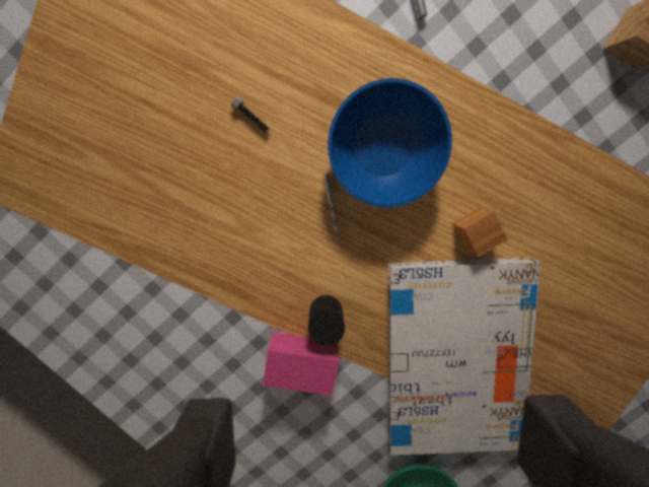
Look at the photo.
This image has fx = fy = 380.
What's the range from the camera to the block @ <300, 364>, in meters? Roughly 0.345 m.
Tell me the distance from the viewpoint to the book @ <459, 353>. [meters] Estimated at 0.368 m.
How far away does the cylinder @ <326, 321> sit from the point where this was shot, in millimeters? Close to 334 mm.
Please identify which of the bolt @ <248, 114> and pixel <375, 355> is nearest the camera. The bolt @ <248, 114> is closer.
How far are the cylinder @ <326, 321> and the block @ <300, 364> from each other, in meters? roughly 0.050 m
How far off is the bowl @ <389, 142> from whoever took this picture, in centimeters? Estimated at 33.5 cm.
